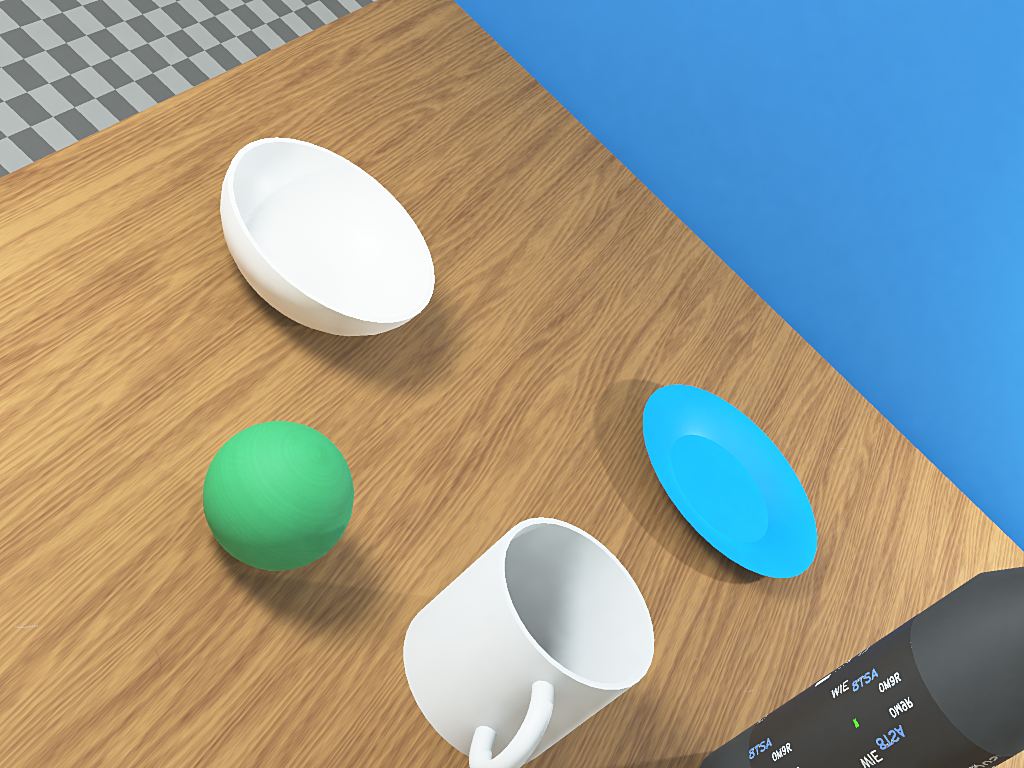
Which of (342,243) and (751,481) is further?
(751,481)

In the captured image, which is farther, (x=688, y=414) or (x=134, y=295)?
(x=688, y=414)

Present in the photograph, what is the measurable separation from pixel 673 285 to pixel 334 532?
0.501 metres

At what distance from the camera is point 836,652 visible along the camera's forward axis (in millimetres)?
913

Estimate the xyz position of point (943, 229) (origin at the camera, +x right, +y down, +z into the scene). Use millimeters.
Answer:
(327, -117, 1108)

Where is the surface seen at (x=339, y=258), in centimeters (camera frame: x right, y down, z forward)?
(-9.9, -7.2, 83.7)

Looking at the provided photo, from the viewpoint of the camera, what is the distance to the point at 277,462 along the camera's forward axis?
0.623m

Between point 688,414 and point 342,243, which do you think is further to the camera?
point 688,414

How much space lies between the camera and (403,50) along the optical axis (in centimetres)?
104.4

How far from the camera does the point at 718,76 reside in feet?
3.676

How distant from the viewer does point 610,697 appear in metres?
0.651

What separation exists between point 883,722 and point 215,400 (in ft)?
1.152

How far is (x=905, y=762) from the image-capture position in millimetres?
672

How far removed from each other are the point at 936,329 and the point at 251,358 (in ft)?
2.006

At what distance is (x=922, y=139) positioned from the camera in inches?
42.69

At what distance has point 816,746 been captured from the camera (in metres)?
0.699

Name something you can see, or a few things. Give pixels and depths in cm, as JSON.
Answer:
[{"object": "mug", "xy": [502, 665], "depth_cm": 64.0}, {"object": "bowl", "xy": [323, 239], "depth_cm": 83.7}]

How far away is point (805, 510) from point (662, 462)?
0.126 m
